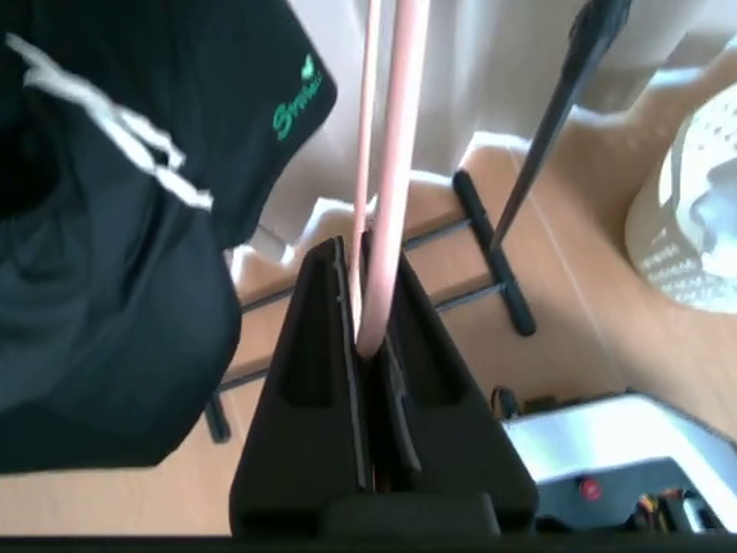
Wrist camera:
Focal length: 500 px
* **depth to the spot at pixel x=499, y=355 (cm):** 117.0
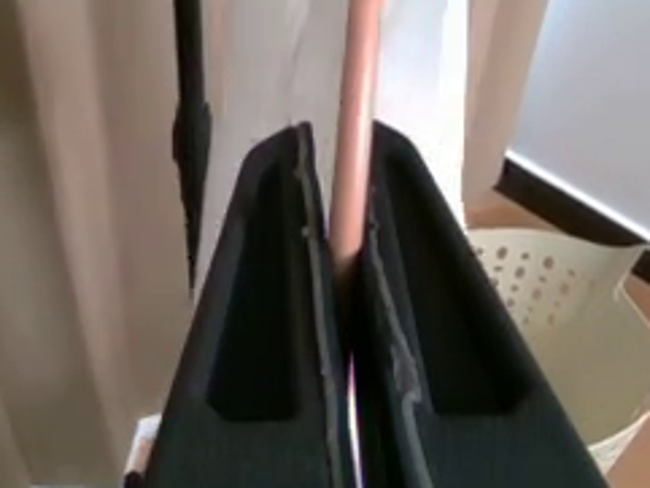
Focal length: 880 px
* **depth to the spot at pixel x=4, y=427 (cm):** 111.8
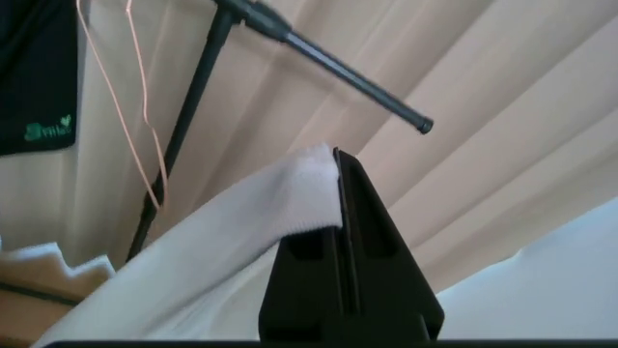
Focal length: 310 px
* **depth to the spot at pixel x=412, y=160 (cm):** 75.9
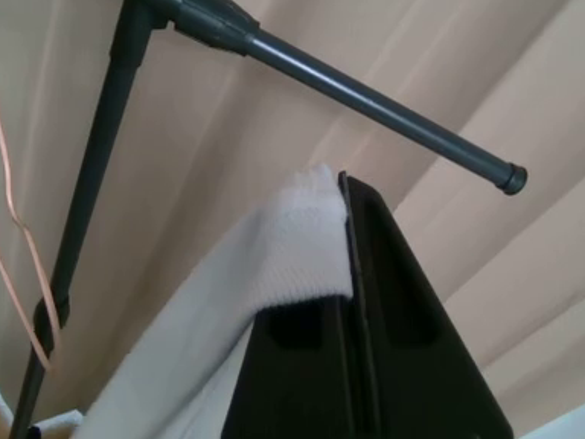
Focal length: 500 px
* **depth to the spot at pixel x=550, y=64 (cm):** 52.6
